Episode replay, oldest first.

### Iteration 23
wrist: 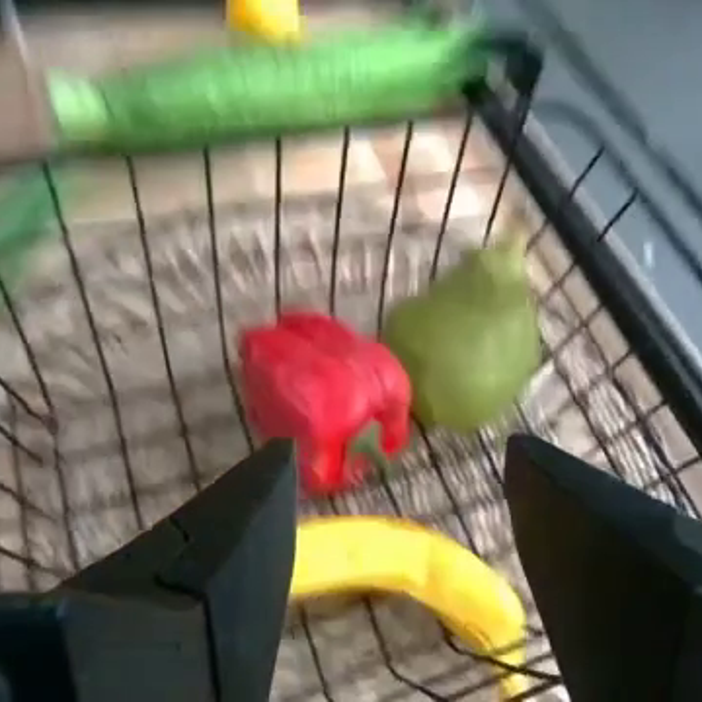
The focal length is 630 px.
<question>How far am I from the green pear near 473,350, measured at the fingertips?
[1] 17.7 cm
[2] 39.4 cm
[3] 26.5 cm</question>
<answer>1</answer>

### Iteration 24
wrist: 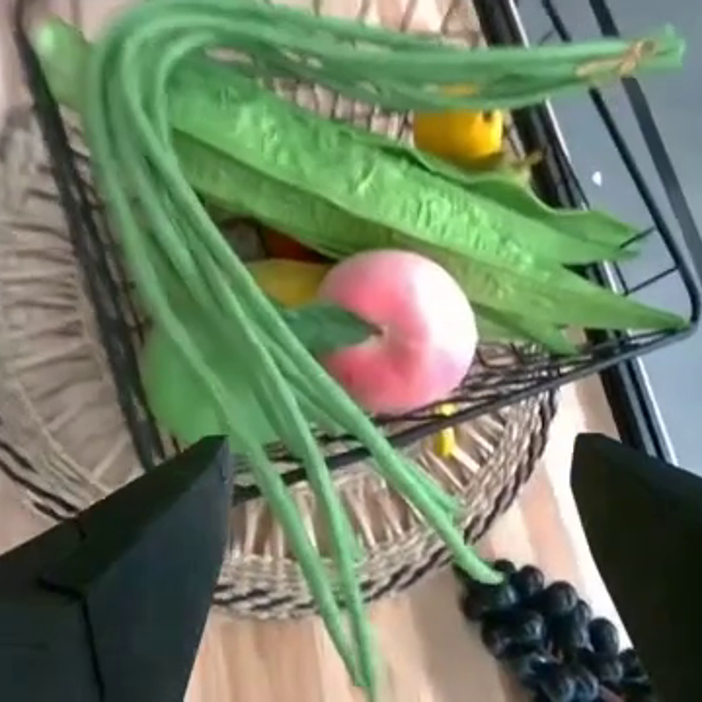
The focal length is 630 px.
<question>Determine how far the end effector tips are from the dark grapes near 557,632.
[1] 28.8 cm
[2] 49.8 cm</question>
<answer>1</answer>

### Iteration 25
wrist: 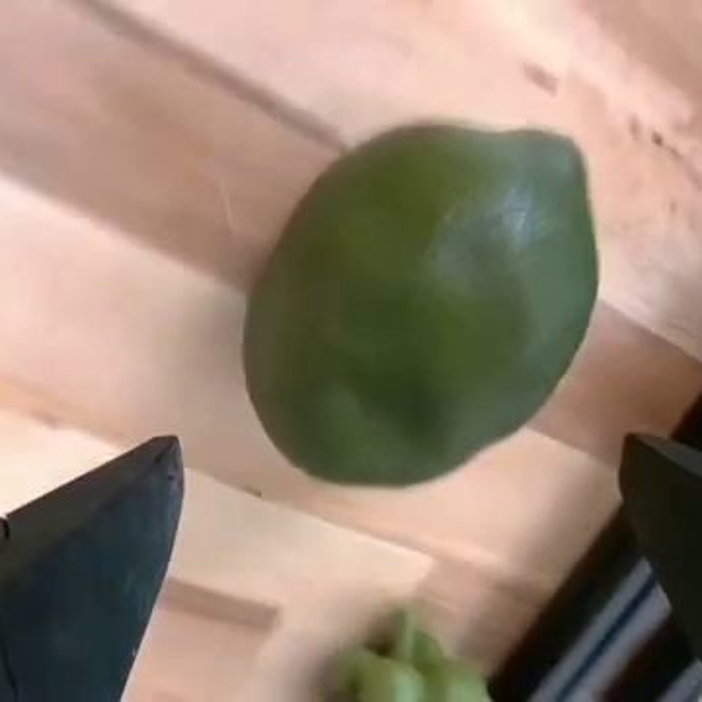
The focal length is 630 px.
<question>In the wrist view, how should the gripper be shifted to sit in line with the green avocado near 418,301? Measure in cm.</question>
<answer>right: 0.3 cm; up: 1.9 cm</answer>
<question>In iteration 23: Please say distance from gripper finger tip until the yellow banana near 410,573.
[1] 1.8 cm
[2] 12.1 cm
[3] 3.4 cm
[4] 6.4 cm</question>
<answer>2</answer>
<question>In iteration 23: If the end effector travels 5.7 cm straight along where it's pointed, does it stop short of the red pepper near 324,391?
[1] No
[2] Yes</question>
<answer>2</answer>
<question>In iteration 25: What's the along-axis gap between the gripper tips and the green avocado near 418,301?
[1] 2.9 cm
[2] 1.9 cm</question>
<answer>1</answer>
